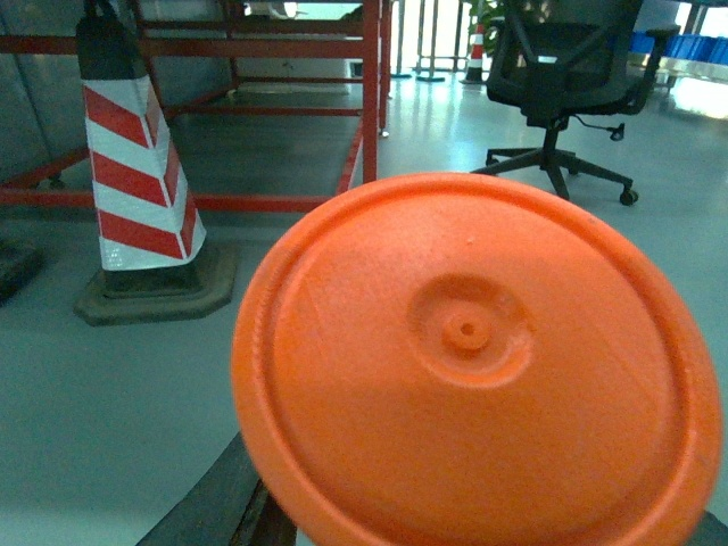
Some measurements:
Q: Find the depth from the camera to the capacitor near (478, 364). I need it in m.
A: The camera is separated from the capacitor near (478, 364) by 0.069 m.
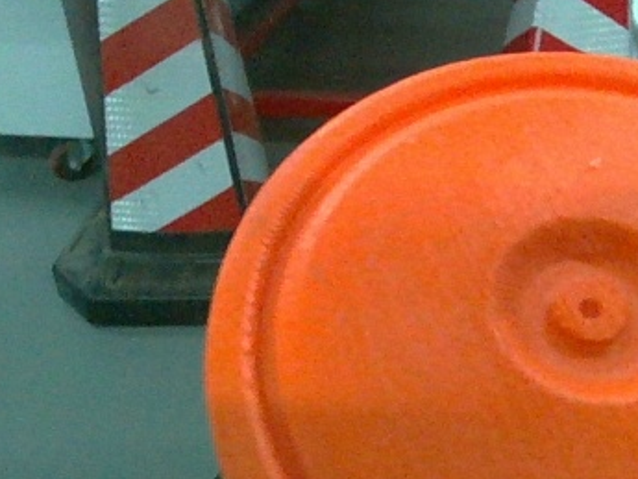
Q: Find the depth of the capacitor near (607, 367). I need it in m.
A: The camera is separated from the capacitor near (607, 367) by 0.071 m.
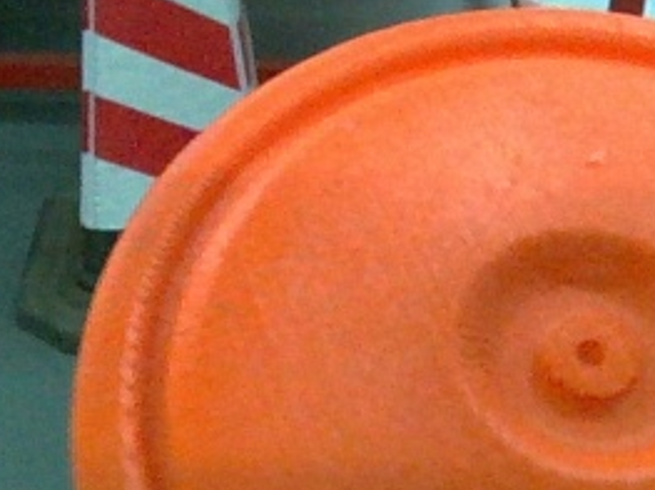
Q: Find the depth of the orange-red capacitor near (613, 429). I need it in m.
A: The camera is separated from the orange-red capacitor near (613, 429) by 0.069 m.
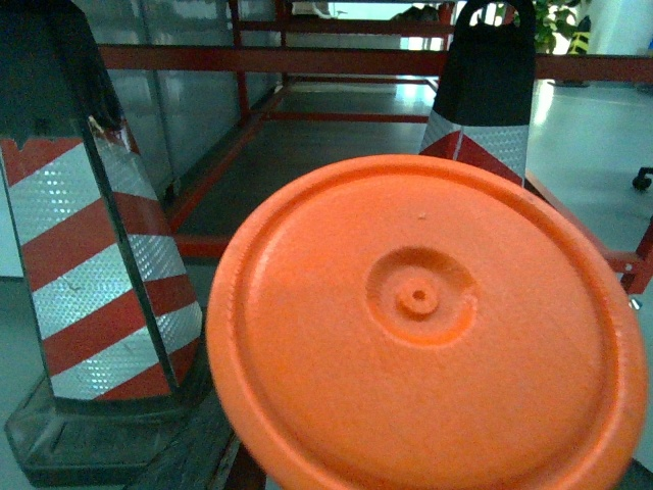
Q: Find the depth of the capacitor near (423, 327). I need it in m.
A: The camera is separated from the capacitor near (423, 327) by 0.067 m.
